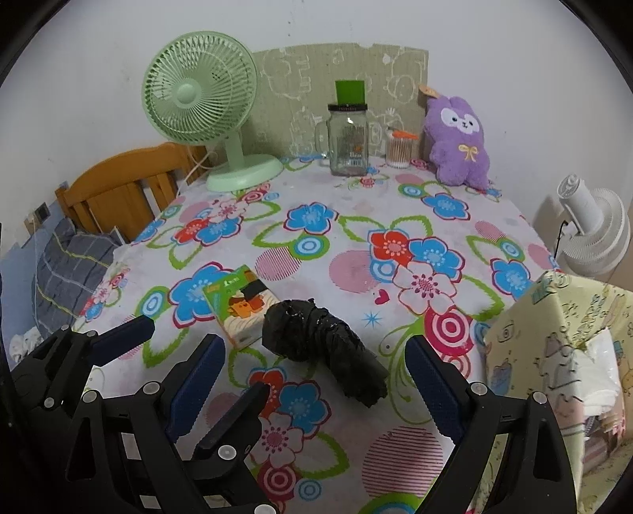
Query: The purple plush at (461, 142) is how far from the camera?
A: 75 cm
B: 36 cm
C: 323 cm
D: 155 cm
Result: B: 36 cm
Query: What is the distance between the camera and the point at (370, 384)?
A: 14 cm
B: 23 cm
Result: A: 14 cm
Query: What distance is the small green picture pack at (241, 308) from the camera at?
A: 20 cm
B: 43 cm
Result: A: 20 cm
